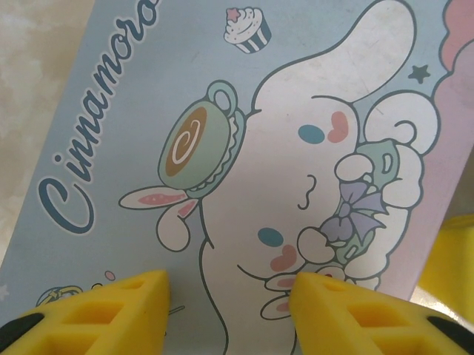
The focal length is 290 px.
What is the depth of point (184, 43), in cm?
9.5
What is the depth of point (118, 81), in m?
0.102
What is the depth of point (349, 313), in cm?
6.7
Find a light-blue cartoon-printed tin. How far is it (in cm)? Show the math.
Position in the image: (239, 146)
Edge pixels: (32, 177), (458, 177)
Span in the image = 458 - 32 = 426 px
Physical span: about 13.8 cm
Distance = focal length * physical span / span in the image = 290 * 13.8 / 426 = 9.4 cm
